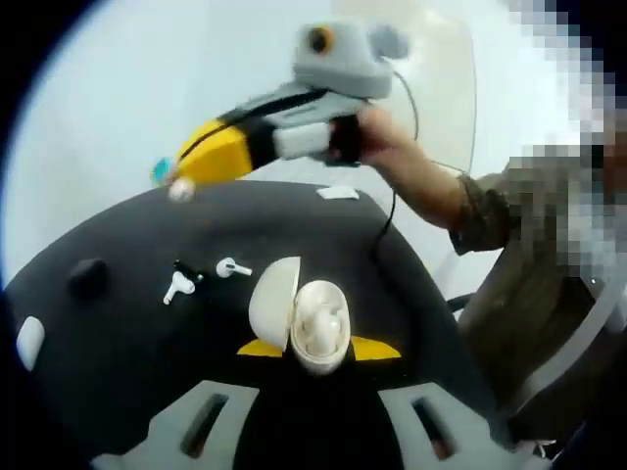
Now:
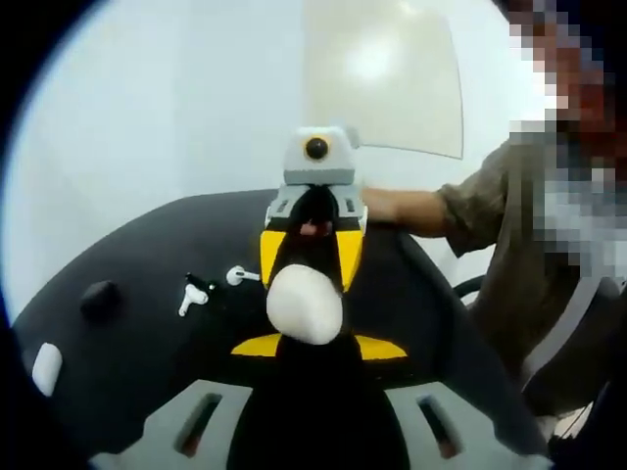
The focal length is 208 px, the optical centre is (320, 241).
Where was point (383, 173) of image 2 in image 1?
hidden
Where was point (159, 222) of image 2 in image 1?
[147, 206]
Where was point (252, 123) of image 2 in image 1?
hidden
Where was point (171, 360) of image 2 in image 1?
[157, 351]
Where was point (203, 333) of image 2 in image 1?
[191, 324]
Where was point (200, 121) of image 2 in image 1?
[199, 108]
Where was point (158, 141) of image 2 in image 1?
[155, 123]
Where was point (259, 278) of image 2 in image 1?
[249, 273]
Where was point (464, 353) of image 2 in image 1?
[455, 357]
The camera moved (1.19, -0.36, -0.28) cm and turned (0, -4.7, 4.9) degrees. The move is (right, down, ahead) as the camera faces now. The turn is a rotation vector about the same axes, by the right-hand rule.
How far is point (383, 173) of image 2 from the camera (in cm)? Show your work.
Match in image 1: hidden, so can't triangulate
Depth ≈ 66.9 cm
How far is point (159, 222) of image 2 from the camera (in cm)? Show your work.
Match in image 1: (147, 206)
Lens distortion: too large to triangulate
Depth ≈ 38.2 cm
